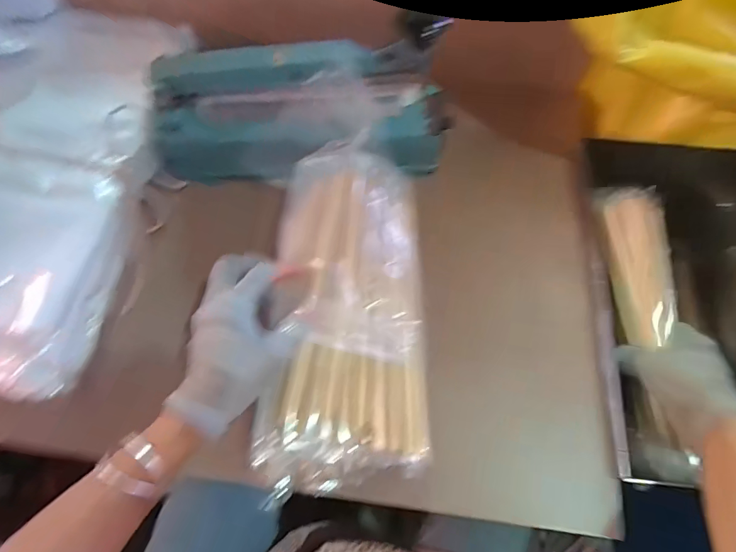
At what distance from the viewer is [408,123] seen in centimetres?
40.9

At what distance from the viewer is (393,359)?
0.338 meters

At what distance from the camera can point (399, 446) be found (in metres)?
0.321

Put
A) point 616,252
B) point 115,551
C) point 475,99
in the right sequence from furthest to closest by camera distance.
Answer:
point 475,99, point 616,252, point 115,551

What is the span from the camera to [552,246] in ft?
1.362

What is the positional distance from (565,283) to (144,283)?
434mm

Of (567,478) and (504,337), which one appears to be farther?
(504,337)

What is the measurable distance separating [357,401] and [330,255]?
133 millimetres

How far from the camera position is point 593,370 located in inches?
14.76

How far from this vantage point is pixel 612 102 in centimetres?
46.4

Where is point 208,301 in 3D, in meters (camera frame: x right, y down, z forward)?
(-0.130, 0.021, 0.327)

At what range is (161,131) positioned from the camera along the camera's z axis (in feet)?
1.363

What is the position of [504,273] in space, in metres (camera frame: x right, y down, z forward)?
(0.143, -0.003, 0.420)

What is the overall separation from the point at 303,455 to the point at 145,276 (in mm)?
257

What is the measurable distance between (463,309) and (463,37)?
0.992ft

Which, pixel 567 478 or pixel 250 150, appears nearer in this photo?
pixel 567 478

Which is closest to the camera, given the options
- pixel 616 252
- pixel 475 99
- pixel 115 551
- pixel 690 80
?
pixel 115 551

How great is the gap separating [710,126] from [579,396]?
1.094ft

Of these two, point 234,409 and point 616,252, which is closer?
point 234,409

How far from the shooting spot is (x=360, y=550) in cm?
41.1

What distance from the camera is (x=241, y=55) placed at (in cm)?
39.9

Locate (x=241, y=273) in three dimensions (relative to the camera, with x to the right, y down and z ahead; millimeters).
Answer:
(-106, -2, 334)

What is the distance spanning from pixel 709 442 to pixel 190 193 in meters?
0.532
